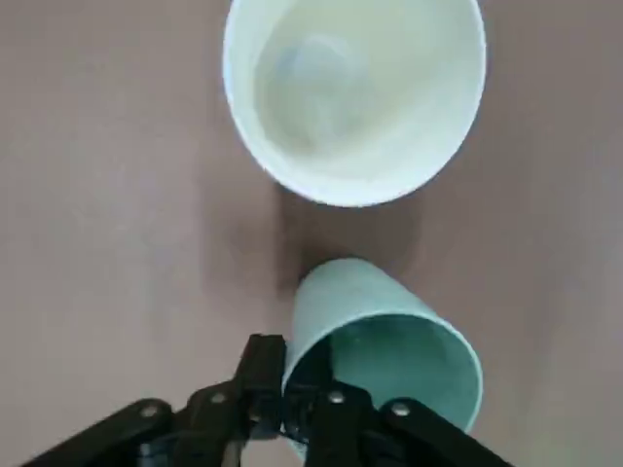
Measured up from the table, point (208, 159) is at 0.000 m.
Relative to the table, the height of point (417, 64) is 0.052 m.
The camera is 0.198 m above the table.
